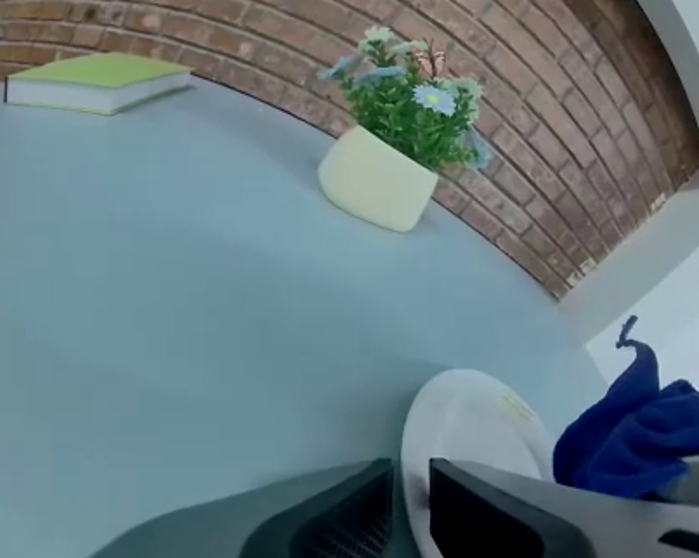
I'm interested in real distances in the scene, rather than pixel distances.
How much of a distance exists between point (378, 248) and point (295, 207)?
0.08 metres

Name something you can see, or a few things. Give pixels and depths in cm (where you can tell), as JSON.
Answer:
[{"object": "green book", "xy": [99, 82]}, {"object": "flower pot", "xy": [377, 177], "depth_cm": 25.4}, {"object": "white plate", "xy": [469, 437]}]

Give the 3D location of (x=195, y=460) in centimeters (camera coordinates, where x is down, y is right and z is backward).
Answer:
(5.7, -5.5, -7.3)

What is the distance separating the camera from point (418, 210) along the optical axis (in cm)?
29.3

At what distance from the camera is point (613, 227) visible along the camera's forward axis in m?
0.53

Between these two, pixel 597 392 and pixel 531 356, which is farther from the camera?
pixel 597 392

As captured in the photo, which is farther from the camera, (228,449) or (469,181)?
(469,181)

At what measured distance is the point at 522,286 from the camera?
0.49 m

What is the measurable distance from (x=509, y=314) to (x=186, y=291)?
1.157 feet

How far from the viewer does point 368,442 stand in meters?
0.10

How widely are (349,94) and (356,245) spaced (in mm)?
140

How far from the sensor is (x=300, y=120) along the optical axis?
1.720 ft

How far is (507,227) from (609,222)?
1.076ft

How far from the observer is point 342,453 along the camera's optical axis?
96 mm

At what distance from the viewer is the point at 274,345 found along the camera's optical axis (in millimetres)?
125

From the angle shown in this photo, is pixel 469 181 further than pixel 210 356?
Yes

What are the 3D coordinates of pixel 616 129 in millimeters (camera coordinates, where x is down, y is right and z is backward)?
(-401, 586, -400)

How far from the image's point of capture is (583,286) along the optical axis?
616 mm
